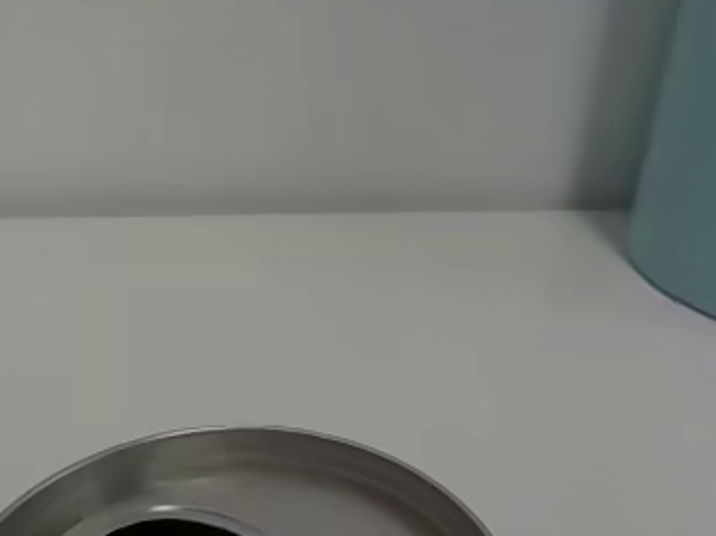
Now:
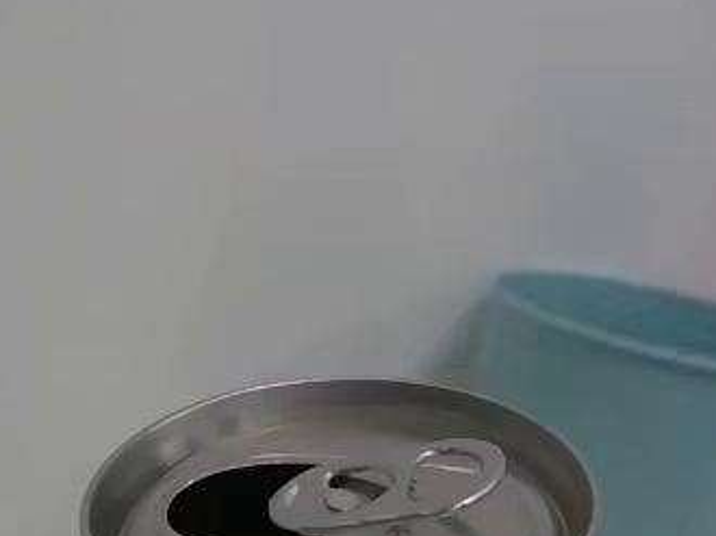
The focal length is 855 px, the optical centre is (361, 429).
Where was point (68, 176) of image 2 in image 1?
out of view
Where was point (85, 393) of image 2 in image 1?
out of view
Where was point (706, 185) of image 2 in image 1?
out of view
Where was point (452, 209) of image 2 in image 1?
out of view
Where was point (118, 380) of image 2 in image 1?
out of view
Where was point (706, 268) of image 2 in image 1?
out of view
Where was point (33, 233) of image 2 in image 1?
out of view
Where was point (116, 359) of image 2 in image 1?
out of view
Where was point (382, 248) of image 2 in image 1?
out of view
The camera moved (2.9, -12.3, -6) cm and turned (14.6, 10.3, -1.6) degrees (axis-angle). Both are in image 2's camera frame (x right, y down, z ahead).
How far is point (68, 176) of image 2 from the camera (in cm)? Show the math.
In image 1: out of view, so can't triangulate
Estimated depth ≈ 37.9 cm
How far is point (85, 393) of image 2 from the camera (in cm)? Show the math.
In image 1: out of view, so can't triangulate
Estimated depth ≈ 41.9 cm
